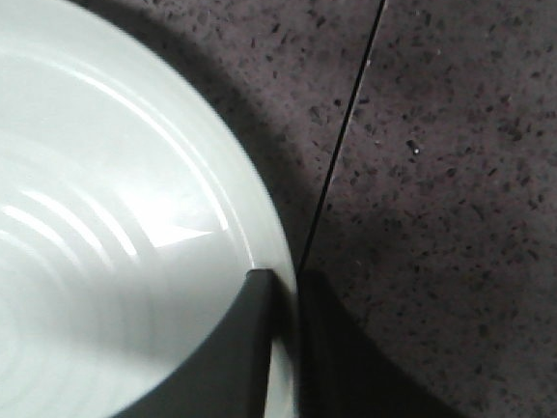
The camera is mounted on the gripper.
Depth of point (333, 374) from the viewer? 0.075 m
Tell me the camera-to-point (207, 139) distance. 0.116 m
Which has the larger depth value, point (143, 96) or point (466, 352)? point (466, 352)
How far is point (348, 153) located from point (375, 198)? 0.014 m
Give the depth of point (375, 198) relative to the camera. 0.132 m
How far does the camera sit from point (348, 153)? 0.130 m
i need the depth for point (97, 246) 0.126 m
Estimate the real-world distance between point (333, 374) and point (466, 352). 0.079 m
